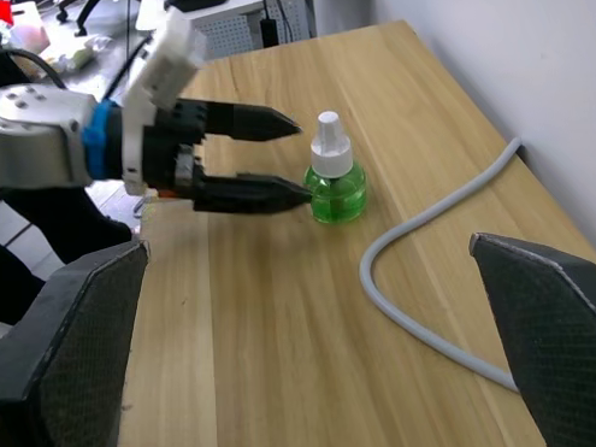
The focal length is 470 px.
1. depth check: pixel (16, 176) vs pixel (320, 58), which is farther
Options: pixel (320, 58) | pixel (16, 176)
pixel (320, 58)
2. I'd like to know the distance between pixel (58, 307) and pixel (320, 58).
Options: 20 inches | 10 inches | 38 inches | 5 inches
20 inches
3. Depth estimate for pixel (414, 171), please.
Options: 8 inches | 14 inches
14 inches
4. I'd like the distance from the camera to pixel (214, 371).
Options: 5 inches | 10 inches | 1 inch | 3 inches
10 inches
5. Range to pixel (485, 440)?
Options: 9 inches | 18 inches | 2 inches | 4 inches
9 inches
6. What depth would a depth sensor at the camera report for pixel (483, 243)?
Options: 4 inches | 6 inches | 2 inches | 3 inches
4 inches
